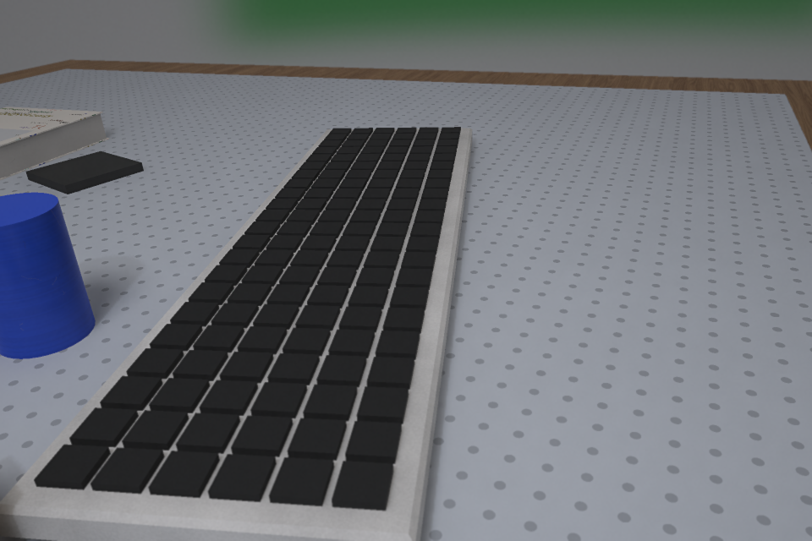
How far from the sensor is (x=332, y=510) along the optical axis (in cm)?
19.0

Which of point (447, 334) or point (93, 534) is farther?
point (447, 334)

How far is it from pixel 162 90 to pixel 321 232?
1.918 feet

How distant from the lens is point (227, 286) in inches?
12.30

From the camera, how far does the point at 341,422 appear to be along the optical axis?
0.220 m

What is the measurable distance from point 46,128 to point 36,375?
37.0 centimetres

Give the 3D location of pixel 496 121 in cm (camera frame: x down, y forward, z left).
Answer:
(-14.5, 63.1, -8.7)

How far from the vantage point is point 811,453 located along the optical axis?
221mm

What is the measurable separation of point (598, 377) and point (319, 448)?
0.120 meters

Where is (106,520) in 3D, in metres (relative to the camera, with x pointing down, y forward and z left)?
(0.074, 0.193, 0.089)

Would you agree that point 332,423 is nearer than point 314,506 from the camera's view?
No

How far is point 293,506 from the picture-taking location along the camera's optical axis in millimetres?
192

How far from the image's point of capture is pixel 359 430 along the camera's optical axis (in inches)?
8.51

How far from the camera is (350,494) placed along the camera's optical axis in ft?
0.628

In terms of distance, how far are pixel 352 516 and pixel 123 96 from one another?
771 millimetres

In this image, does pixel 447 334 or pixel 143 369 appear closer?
pixel 143 369

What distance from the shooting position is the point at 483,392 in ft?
0.848

